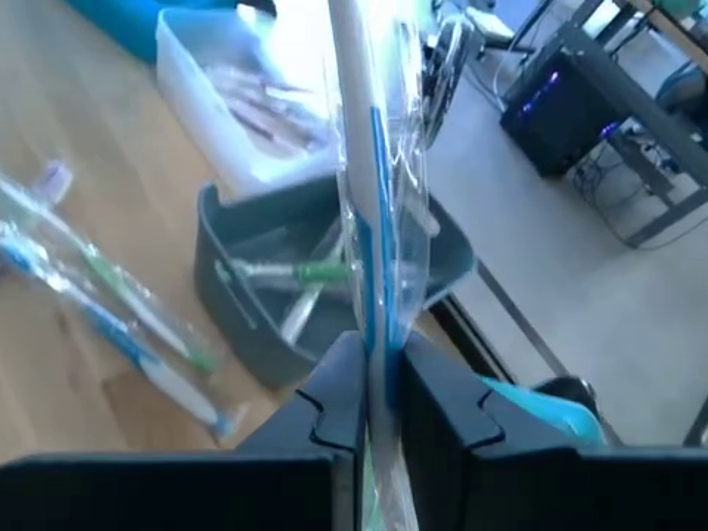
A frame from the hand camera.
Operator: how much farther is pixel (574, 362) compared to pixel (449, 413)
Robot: 189 cm behind.
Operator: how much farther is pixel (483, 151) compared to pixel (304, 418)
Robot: 253 cm behind.
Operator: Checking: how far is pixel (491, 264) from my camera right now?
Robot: It's about 206 cm away.
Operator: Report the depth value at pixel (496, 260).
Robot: Looks like 209 cm.
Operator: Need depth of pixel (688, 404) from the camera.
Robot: Its depth is about 219 cm.
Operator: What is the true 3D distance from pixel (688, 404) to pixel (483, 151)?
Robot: Around 154 cm.
